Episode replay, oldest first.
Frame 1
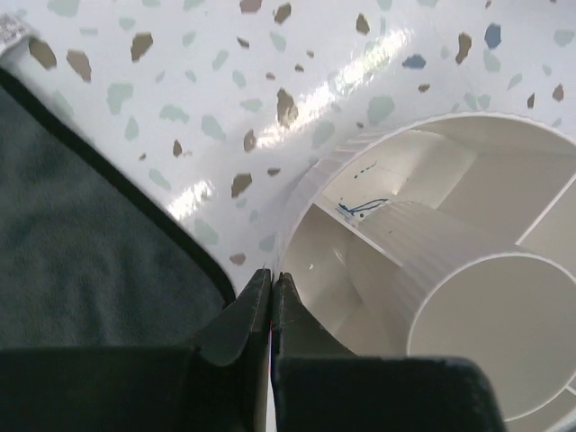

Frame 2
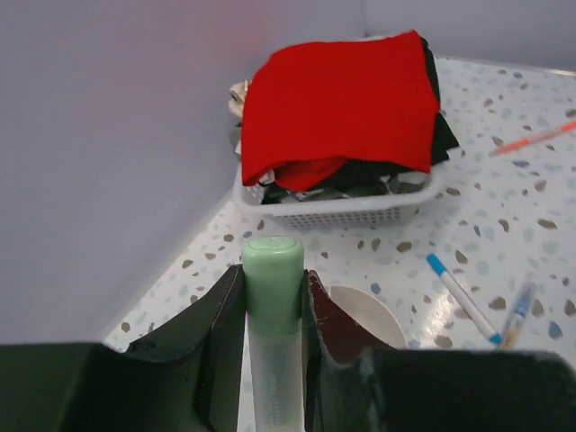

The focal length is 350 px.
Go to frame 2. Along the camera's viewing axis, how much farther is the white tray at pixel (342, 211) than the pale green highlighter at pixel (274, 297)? approximately 0.279 m
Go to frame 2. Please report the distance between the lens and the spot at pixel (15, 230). approximately 0.405 m
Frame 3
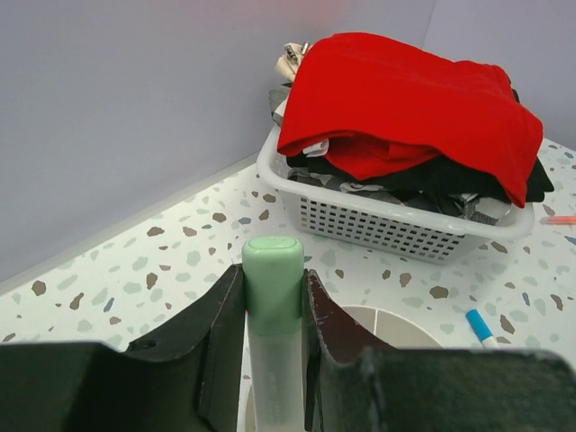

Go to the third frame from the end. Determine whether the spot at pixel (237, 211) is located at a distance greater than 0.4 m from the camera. no
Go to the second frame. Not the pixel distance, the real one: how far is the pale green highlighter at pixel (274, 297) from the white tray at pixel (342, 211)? approximately 0.289 m
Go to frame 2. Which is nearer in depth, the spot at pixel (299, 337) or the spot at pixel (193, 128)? the spot at pixel (299, 337)
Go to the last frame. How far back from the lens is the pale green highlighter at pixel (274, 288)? approximately 0.134 m
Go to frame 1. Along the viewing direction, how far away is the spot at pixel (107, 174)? approximately 0.227 m
